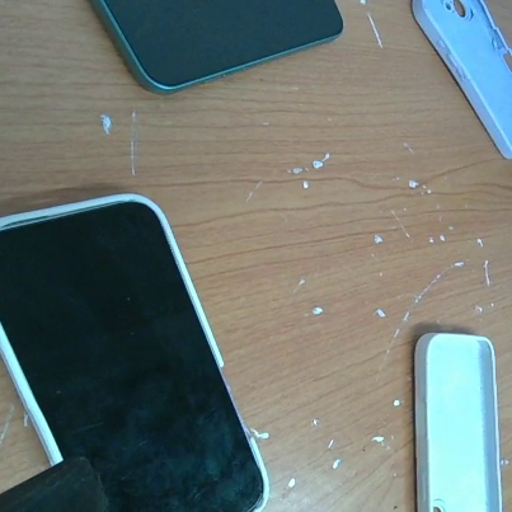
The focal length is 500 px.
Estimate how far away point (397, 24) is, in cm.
34.8
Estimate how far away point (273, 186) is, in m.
0.265
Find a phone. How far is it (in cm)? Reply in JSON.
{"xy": [83, 289], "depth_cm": 19.0}
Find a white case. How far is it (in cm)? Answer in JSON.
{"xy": [20, 219], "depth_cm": 17.9}
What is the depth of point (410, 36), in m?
0.356
